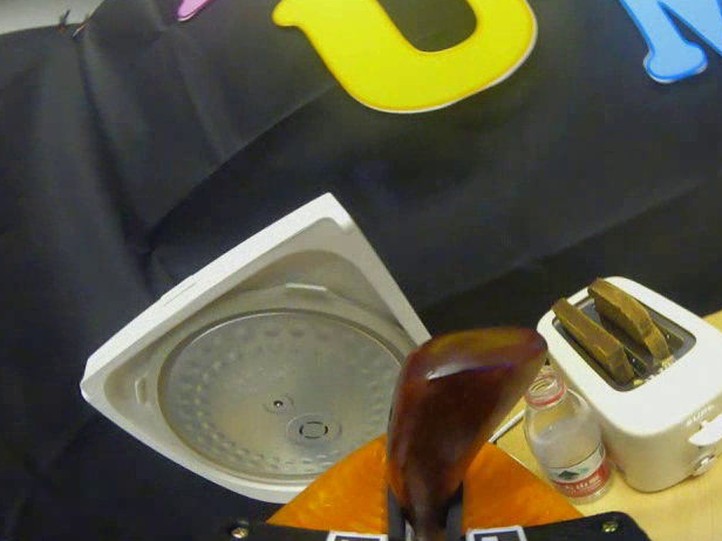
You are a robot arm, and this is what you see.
### Tell me how much more distant the white toaster located at (654, 392) is than the wooden spoon located at (450, 406).
119 mm

### Of the two, the small bottle located at (564, 437) and the spot at pixel (320, 60), which is closest to the camera?
The small bottle located at (564, 437)

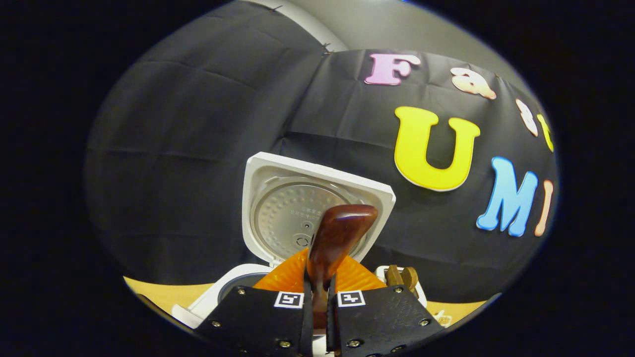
### Of the two, the wooden spoon located at (342, 233) and the spot at pixel (214, 233), which is closest to the camera?
The wooden spoon located at (342, 233)

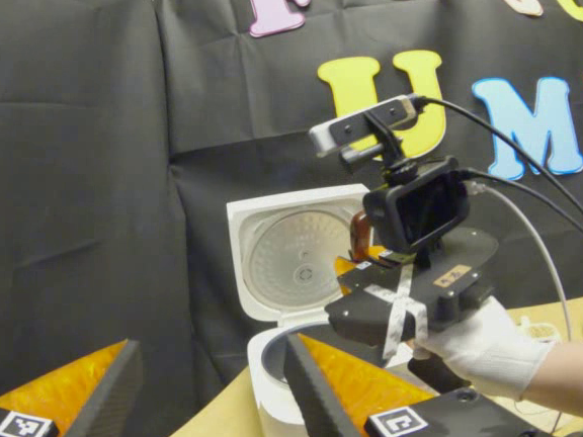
### Of the two, the spot at pixel (220, 114) and the spot at pixel (64, 315), which is closest to the camera?
The spot at pixel (64, 315)

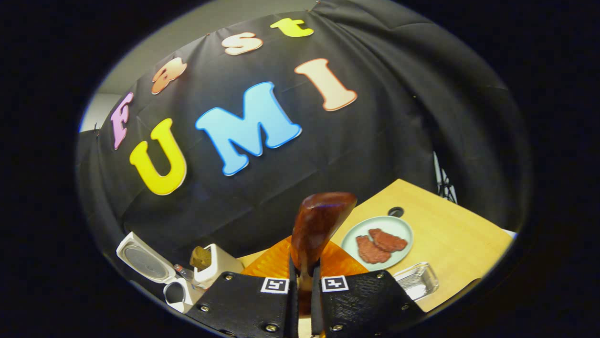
### Of the two, the spot at pixel (292, 123) and the wooden spoon located at (317, 226), which is closest to the camera?
The wooden spoon located at (317, 226)

